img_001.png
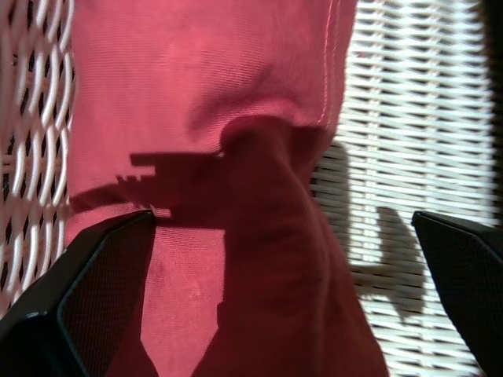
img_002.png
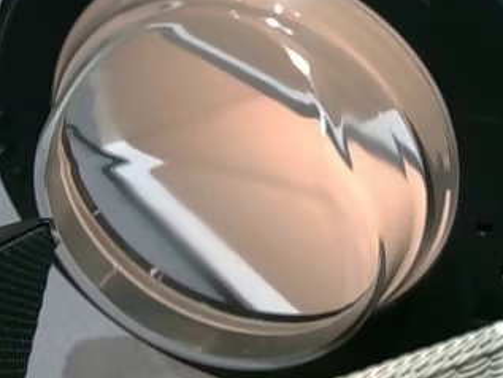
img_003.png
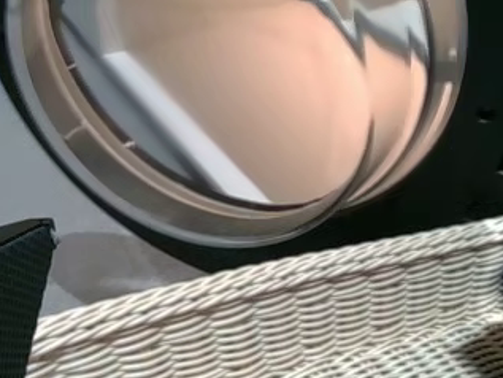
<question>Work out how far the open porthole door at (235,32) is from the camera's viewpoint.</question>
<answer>Approximately 361 millimetres.</answer>
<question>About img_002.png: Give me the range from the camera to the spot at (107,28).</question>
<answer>Roughly 384 millimetres.</answer>
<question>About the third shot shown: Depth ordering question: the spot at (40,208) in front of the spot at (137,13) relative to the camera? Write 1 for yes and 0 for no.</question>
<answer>0</answer>
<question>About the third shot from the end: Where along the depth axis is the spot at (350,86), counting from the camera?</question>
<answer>Estimated at 137 millimetres.</answer>
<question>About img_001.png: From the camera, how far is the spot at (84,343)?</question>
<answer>Around 67 millimetres.</answer>
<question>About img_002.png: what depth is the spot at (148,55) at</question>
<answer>Maybe 375 millimetres.</answer>
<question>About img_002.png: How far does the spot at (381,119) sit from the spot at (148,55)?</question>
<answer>Best guess: 144 millimetres.</answer>
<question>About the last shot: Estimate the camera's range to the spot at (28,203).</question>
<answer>Estimated at 930 millimetres.</answer>
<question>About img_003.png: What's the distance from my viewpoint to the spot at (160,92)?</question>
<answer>Depth: 407 millimetres.</answer>
